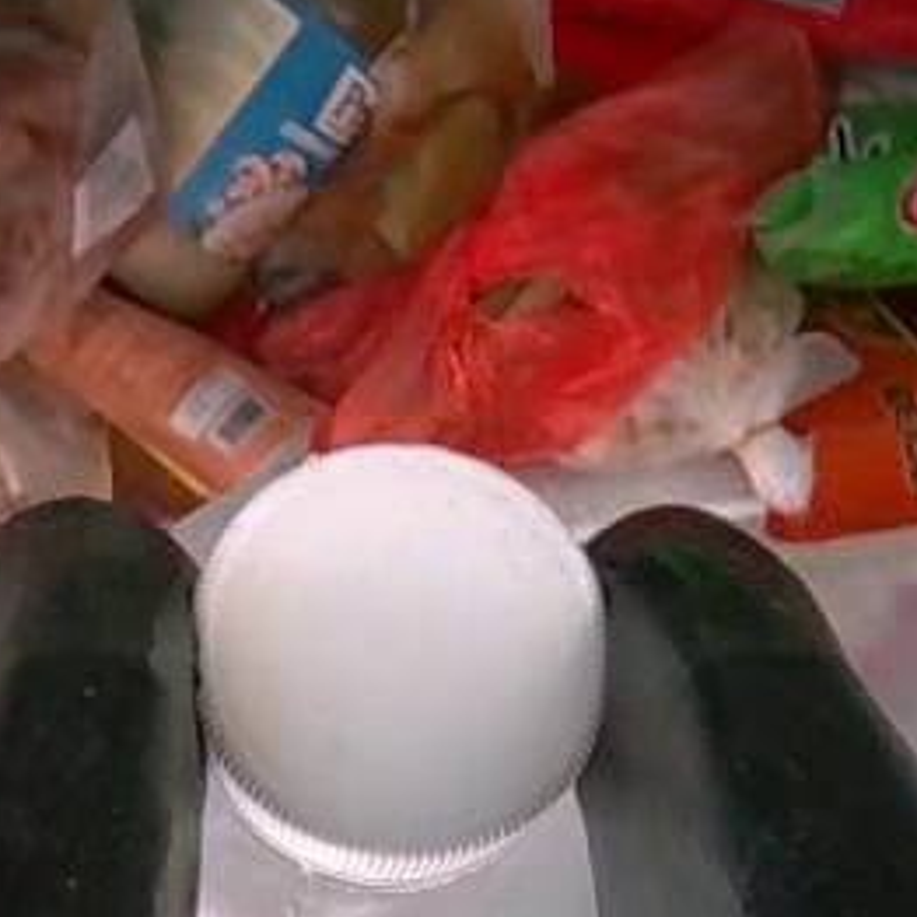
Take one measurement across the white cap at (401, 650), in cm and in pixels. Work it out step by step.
Actual size ≈ 2.9 cm
Endpoints: (387, 449), (418, 886)
Size in pixels = √((418 - 387)² + (886 - 449)²) = 438 px
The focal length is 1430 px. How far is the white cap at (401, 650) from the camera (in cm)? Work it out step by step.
Depth = focal length · actual size / size in pixels = 1430 · 2.9 / 438 = 9.5 cm
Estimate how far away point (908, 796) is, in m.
0.069
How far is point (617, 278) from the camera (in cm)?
43.5
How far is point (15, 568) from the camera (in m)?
0.096
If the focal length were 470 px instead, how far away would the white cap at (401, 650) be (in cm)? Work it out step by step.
Depth = focal length · actual size / size in pixels = 470 · 2.9 / 438 = 3.1 cm
